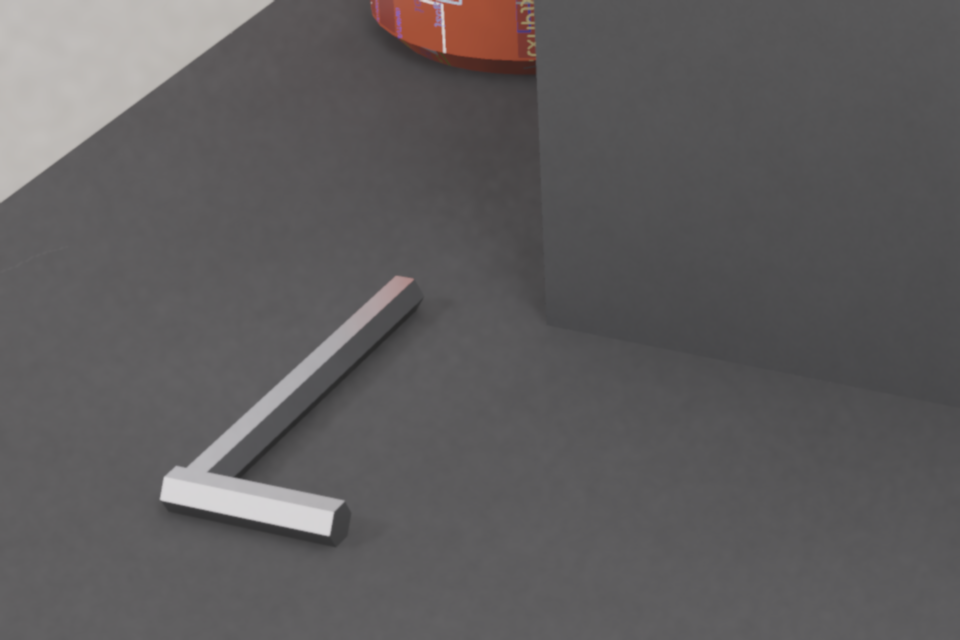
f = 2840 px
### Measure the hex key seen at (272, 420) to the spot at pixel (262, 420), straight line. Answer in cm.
About 0.3 centimetres.

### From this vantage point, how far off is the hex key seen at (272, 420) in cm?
About 51.2 centimetres.

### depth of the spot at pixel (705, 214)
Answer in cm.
About 52.5 centimetres.

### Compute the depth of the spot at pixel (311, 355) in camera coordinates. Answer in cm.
About 53.2 centimetres.

